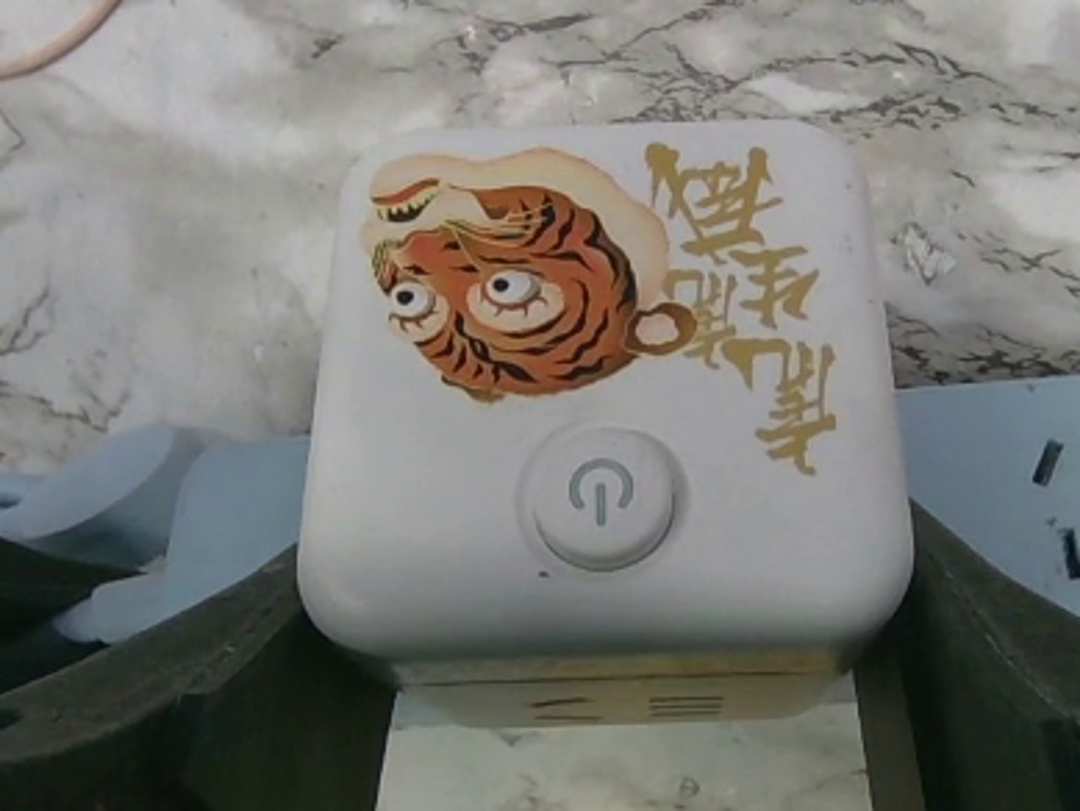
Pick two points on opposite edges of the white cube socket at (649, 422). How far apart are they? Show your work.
Actual size ≈ 5.4 cm
Endpoints: (316, 433), (896, 415)
Apparent size = √((896 - 316)² + (433 - 415)²) = 580 px
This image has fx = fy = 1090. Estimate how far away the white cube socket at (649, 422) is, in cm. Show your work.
Distance = focal length × actual size / apparent size = 1090 × 5.4 / 580 = 10.1 cm
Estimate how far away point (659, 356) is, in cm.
10.4
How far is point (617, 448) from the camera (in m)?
0.098
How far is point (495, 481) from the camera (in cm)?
9.8
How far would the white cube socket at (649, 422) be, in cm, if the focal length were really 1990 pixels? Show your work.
Distance = focal length × actual size / apparent size = 1990 × 5.4 / 580 = 18.5 cm
